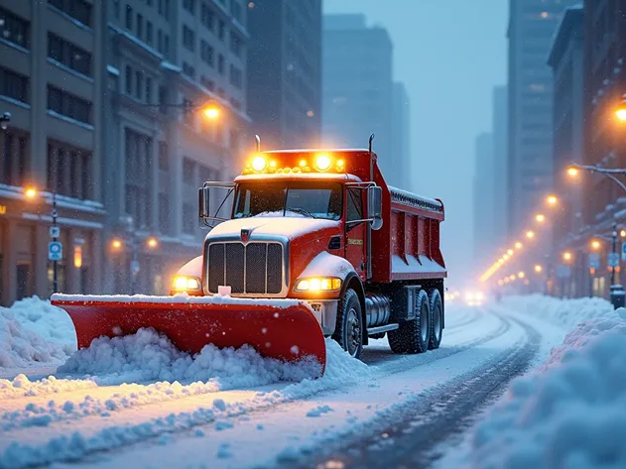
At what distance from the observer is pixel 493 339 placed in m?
26.2

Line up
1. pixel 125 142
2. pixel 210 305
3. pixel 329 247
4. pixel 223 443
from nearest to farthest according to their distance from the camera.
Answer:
1. pixel 223 443
2. pixel 210 305
3. pixel 329 247
4. pixel 125 142

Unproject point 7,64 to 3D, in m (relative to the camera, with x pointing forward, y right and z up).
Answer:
(46.01, -14.13, 7.84)

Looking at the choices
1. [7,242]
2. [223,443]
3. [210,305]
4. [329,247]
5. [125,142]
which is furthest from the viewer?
[125,142]

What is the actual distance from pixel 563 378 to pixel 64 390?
679cm

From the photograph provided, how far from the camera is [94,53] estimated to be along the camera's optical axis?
56172 millimetres

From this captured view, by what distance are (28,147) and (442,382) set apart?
125ft

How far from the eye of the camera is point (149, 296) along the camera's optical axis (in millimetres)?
13864

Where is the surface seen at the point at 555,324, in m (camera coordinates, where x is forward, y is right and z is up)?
(39.36, 9.64, -3.59)

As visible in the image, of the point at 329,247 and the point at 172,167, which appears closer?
the point at 329,247

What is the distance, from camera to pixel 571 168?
137ft

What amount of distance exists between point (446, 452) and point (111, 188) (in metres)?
54.0

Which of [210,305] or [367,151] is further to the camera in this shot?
[367,151]

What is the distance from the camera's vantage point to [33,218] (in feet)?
157

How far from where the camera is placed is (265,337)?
13204 mm

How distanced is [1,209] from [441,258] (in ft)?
91.2

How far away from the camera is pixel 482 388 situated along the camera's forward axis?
43.1ft

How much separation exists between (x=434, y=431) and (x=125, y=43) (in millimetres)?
57000

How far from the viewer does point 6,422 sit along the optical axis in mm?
9057

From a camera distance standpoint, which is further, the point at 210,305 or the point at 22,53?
the point at 22,53

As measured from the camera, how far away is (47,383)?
40.4 ft

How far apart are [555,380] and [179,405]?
4815mm

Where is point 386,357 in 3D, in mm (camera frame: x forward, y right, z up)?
(18814, 1394, -2336)
